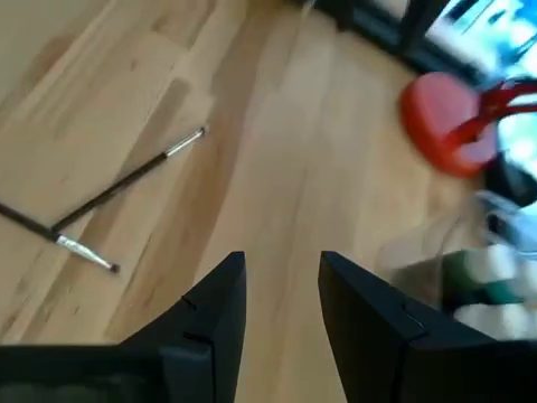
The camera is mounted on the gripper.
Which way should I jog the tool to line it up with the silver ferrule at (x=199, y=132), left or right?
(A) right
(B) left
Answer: B
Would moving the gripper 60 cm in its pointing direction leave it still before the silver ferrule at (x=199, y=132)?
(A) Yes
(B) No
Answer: B
